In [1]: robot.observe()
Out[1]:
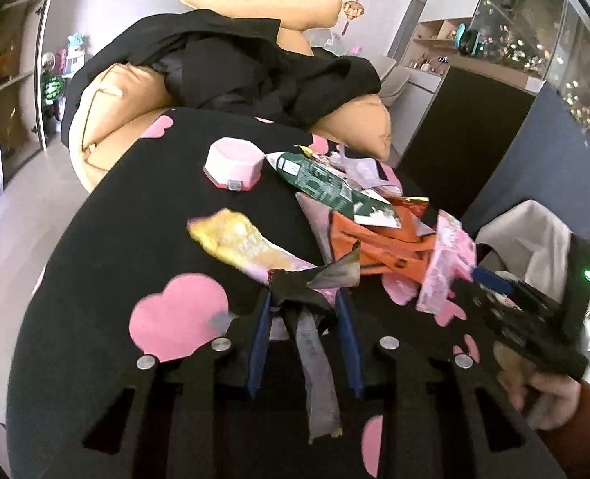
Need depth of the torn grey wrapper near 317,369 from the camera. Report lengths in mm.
90

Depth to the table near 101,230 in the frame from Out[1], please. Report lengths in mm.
168

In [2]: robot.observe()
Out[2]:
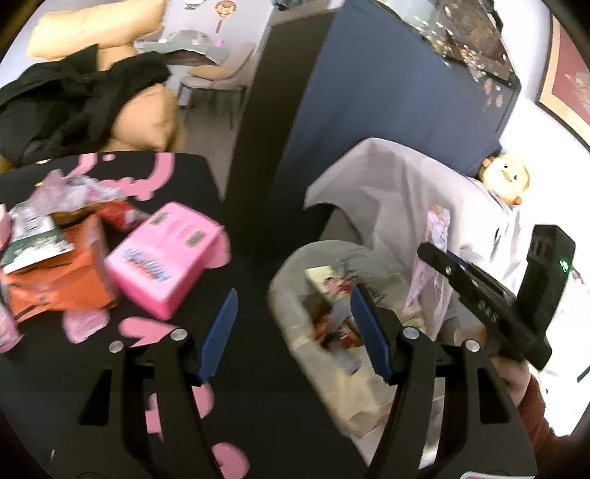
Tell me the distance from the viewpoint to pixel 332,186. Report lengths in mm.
489

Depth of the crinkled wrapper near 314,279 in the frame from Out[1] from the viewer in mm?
137

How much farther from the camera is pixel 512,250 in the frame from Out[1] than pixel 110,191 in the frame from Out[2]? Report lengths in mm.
245

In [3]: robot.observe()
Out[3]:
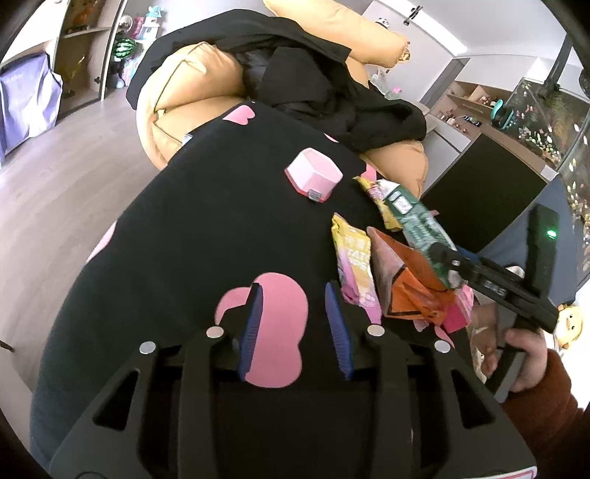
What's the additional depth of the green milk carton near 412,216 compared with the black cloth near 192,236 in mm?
87

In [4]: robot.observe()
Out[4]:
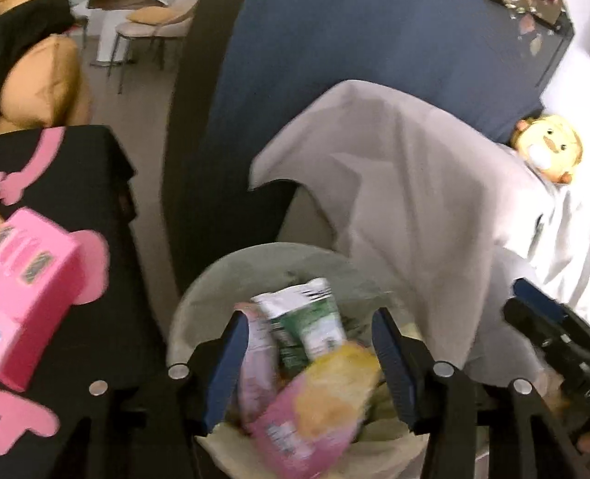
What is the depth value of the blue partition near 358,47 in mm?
315

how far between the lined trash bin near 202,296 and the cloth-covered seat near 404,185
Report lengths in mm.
218

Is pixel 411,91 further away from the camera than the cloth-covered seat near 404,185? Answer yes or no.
Yes.

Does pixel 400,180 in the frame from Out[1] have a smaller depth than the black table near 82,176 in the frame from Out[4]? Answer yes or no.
No.

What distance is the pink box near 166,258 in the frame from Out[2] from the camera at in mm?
180

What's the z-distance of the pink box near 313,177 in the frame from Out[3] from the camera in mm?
252

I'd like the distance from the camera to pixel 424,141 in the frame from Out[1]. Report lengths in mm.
755

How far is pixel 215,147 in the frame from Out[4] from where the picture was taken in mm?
360

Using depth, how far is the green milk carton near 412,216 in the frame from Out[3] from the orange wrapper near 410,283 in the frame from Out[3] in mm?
82

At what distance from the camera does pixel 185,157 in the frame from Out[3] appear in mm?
198

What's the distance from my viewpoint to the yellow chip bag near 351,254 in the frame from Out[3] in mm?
218

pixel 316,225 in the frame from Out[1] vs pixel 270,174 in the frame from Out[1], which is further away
pixel 270,174 in the frame from Out[1]

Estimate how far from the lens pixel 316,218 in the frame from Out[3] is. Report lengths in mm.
252

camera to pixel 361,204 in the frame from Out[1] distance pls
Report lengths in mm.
219

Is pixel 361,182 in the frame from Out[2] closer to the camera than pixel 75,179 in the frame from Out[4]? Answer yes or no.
No.

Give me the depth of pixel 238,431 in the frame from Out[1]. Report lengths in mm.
114

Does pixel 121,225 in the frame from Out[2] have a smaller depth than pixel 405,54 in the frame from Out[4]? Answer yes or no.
Yes.

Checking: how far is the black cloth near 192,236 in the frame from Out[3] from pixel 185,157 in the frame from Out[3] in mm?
95

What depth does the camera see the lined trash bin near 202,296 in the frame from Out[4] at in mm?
204

